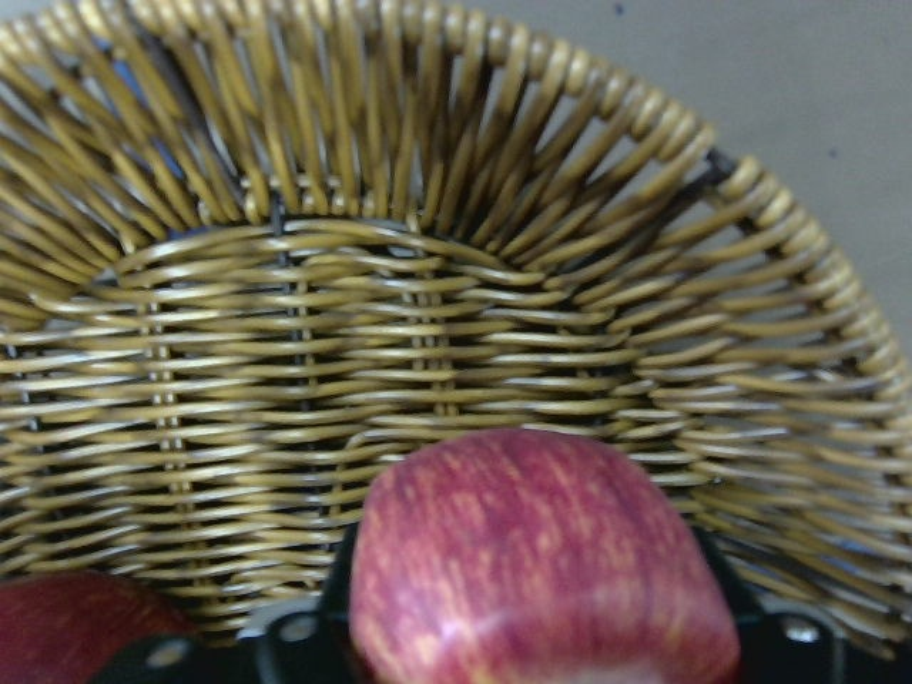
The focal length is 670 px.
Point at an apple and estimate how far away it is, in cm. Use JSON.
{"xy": [523, 556], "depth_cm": 10.2}
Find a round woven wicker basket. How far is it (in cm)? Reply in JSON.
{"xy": [318, 238], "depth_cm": 15.5}
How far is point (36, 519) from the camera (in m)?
0.166
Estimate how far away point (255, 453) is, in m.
0.167
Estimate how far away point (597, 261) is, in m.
0.152
